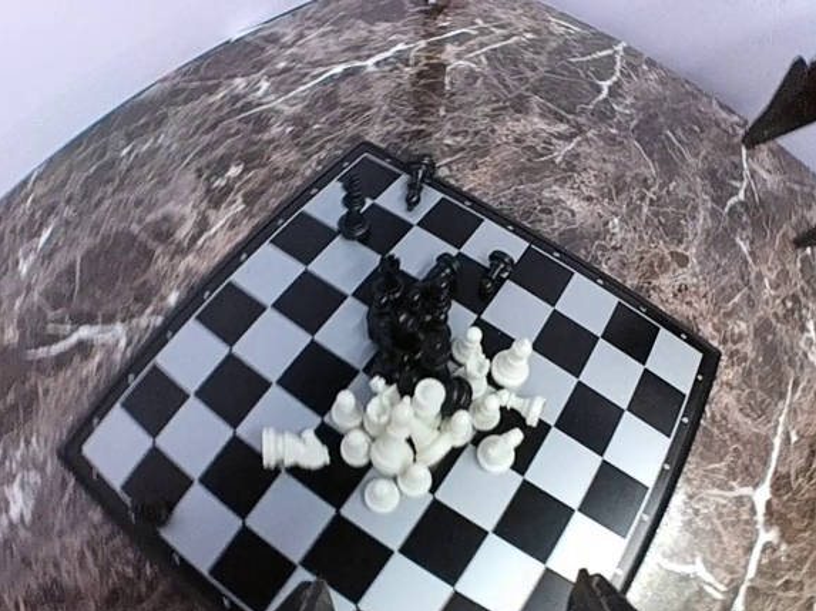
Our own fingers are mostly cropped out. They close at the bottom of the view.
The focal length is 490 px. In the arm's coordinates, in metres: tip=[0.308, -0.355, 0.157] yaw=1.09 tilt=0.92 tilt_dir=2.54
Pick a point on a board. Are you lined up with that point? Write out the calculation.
Board: pixel (450, 584)
Where the gripper would land if lowered straight down: (409, 593)
Error right in the picture ≈ 0.018 m
Error up in the picture ≈ 0.004 m
Picture right, in the arm's axes = (cos(yaw), sin(yaw)) = (cos(1.09), sin(1.09)) = (0.462, 0.887)
Picture up, in the arm's axes = (-sin(yaw), cos(yaw)) = (-0.887, 0.462)
Move = error right × picture right + error up × picture up = 0.018 × (0.462, 0.887) + 0.004 × (-0.887, 0.462) = (0.005, 0.018) m
New position = tip + move = (0.308, -0.355) + (0.005, 0.018) = (0.313, -0.337) m
Length of the move = √(0.005² + 0.018²) = 0.019 m
Lined up (within 0.02 m)? 0.019 < 0.02, so yes
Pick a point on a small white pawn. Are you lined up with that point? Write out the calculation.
Small white pawn: pixel (382, 492)
Where the gripper would land if lowered straight down: (409, 593)
Error right in the picture ≈ -0.013 m
Error up in the picture ≈ 0.045 m
Picture right, in the arm's axes = (cos(yaw), sin(yaw)) = (cos(1.09), sin(1.09)) = (0.462, 0.887)
Picture up, in the arm's axes = (-sin(yaw), cos(yaw)) = (-0.887, 0.462)
Move = error right × picture right + error up × picture up = -0.013 × (0.462, 0.887) + 0.045 × (-0.887, 0.462) = (-0.046, 0.009) m
New position = tip + move = (0.308, -0.355) + (-0.046, 0.009) = (0.262, -0.346) m
Length of the move = √((-0.046)² + 0.009²) = 0.047 m
Lined up (within 0.02 m)? 0.047 ≥ 0.02, so no
